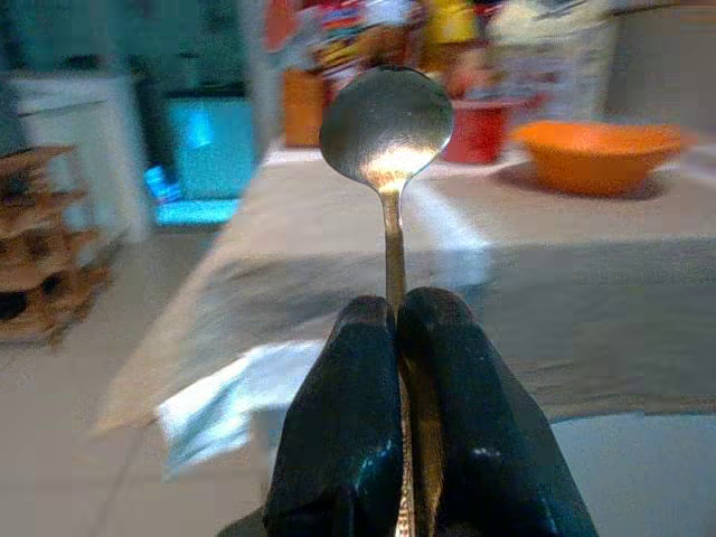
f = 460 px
Q1. Is the surface at column 549, row 30 nearer than 100 cm to the camera or not? Write 1 for yes and 0 for no.
A1. 1

Q2. distance the surface at column 144, row 360 and the surface at column 251, row 299
I need it in cm.
A2. 8.3 cm

Q3. For the log: distance between the surface at column 581, row 385 and the surface at column 653, row 468, in cm?
A3. 17.0 cm

Q4. Find the depth of the surface at column 144, row 360. I need it in cm.
A4. 30.8 cm

Q5. Camera-to-surface at column 223, row 261 range, in cm?
A5. 32.5 cm

Q6. For this image, is the camera closer to the surface at column 581, row 385 or not, when compared with the surface at column 251, row 299? Write 1 for yes and 0 for no.
A6. 0

Q7. Measure the surface at column 433, row 266 to the surface at column 223, row 261, straight line. I need it in cm.
A7. 14.9 cm

